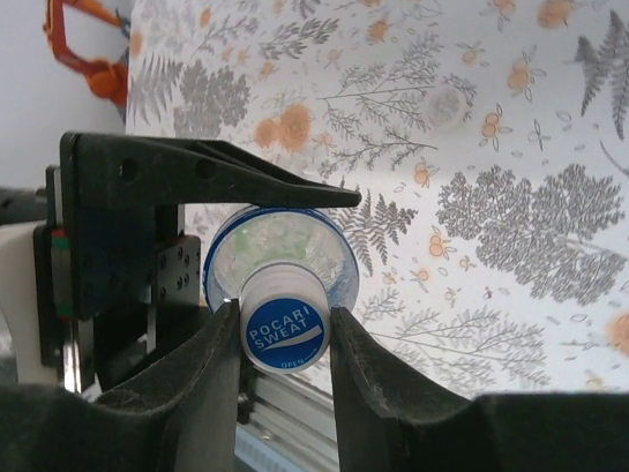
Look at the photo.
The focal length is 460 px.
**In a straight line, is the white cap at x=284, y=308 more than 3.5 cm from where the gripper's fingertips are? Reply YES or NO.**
NO

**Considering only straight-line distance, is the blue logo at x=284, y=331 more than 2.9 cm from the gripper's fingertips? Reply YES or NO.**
NO

